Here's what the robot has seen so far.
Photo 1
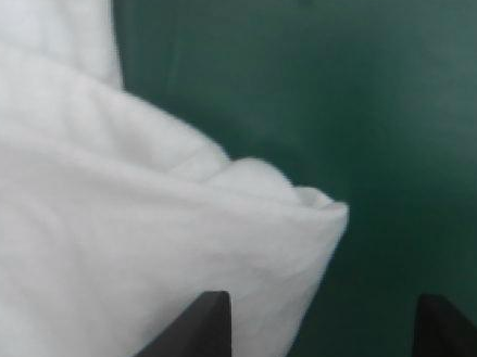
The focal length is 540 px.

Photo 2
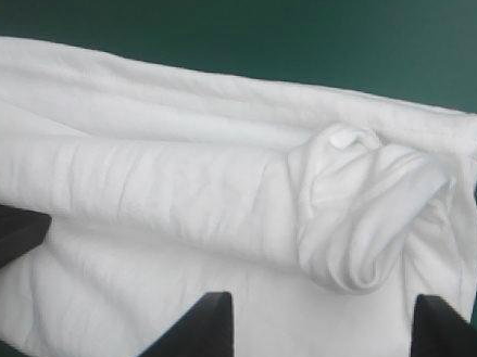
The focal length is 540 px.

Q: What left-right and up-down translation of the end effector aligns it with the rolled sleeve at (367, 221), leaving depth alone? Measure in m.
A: 0.015 m to the right, 0.003 m up.
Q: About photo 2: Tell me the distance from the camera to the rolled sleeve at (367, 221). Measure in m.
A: About 0.172 m.
